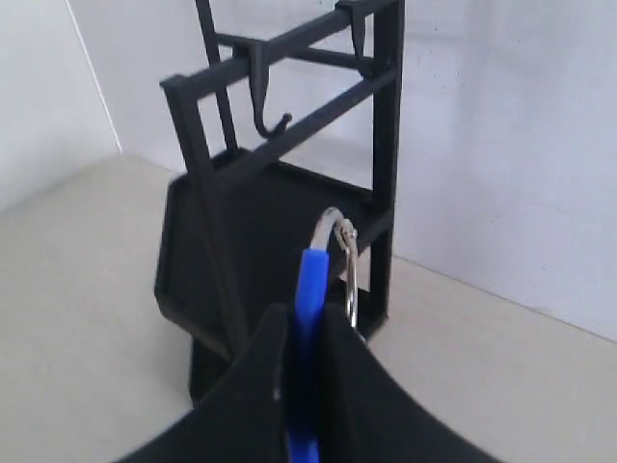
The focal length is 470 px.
The vector from the surface at (576, 313) to the surface at (574, 308) has a length of 0.007 m.
The distance from the surface at (116, 96) to the surface at (501, 272) is 0.738 m.
In this image, the depth of the surface at (465, 146) is roughly 0.521 m.
In camera coordinates, the surface at (574, 308) has a depth of 0.552 m.
The camera is separated from the surface at (501, 272) by 0.586 m.
Measured from the camera, the closer of the surface at (381, 95) and the surface at (576, 313) is the surface at (381, 95).
From the lens, the surface at (88, 40) is about 0.854 m away.
